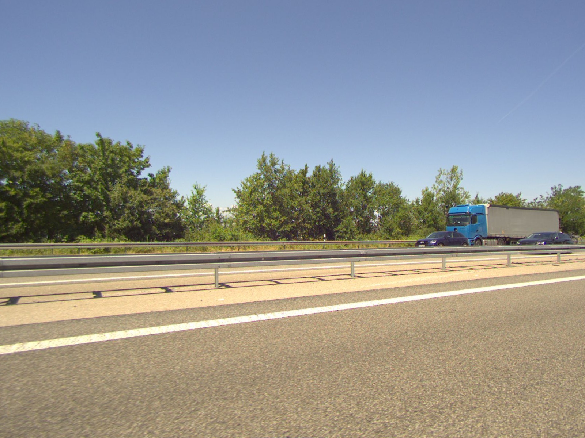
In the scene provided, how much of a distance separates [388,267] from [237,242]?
1964 centimetres

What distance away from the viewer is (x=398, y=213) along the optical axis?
43274 millimetres

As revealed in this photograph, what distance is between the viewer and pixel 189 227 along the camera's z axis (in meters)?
29.1

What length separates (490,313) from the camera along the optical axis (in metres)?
6.01

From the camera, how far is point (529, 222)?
122ft

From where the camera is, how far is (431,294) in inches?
291

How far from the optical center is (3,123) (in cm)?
2539

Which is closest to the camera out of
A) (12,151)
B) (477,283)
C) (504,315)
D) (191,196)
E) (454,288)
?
(504,315)

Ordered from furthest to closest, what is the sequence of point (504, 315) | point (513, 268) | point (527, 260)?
point (527, 260) → point (513, 268) → point (504, 315)

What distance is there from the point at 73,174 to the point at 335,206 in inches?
1023

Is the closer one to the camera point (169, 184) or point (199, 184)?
point (169, 184)

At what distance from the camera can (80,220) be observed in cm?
2741

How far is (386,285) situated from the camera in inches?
323

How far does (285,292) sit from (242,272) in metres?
2.92

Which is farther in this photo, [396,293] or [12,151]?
[12,151]

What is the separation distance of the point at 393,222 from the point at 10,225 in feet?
113

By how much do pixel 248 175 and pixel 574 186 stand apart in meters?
61.1

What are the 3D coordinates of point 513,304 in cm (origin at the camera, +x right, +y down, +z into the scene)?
(411, 153, 673)

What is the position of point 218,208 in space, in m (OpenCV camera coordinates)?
(-7.45, -1.04, 35.99)

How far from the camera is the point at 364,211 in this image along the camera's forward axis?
135 ft

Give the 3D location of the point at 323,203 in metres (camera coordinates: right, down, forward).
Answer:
(3.12, -1.50, 36.93)

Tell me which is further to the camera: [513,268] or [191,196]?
[191,196]

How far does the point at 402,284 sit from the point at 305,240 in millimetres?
22378
